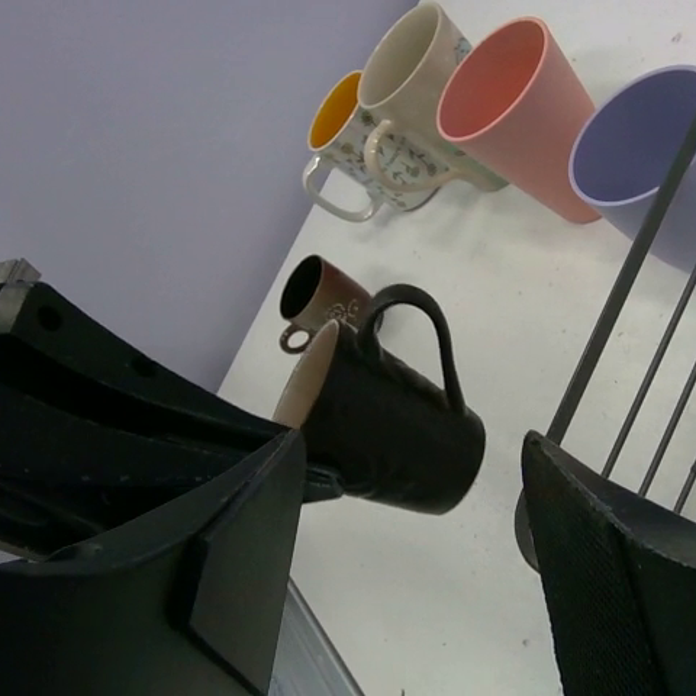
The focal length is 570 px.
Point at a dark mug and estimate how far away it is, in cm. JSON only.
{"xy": [402, 441], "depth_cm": 21.9}
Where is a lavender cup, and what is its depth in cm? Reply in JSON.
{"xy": [625, 148], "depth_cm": 31.4}
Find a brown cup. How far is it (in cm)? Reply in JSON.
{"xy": [319, 293], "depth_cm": 50.2}
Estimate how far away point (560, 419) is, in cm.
23.9
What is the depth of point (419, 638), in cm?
39.1
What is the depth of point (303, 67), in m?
0.765
